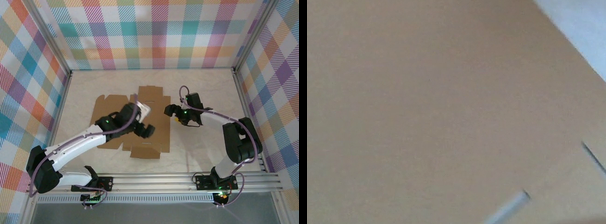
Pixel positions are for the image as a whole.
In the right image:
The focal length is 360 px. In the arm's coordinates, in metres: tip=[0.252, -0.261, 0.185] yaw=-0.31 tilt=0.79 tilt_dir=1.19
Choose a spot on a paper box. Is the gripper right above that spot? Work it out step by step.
Paper box: pixel (365, 68)
Spot straight below the gripper: (456, 189)
Error right in the picture ≈ -0.069 m
Error up in the picture ≈ 0.086 m
Picture right, in the arm's axes = (cos(yaw), sin(yaw)) = (cos(-0.31), sin(-0.31)) = (0.952, -0.305)
Picture up, in the arm's axes = (-sin(yaw), cos(yaw)) = (0.305, 0.952)
Move = error right * picture right + error up * picture up = -0.069 * (0.952, -0.305) + 0.086 * (0.305, 0.952) = (-0.039, 0.103) m
Target = tip + move = (0.252, -0.261) + (-0.039, 0.103) = (0.213, -0.158) m
Distance to move = sqrt((-0.039)^2 + 0.103^2) = 0.110 m
Lined up (within 0.02 m)? 0.110 >= 0.02, so no
